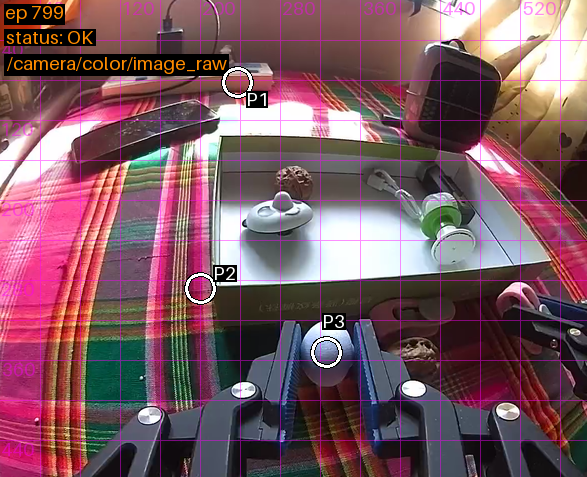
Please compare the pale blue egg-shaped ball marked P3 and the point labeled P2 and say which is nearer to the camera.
the pale blue egg-shaped ball marked P3
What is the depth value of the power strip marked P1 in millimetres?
399 millimetres
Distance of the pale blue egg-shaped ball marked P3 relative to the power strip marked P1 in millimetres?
405 millimetres
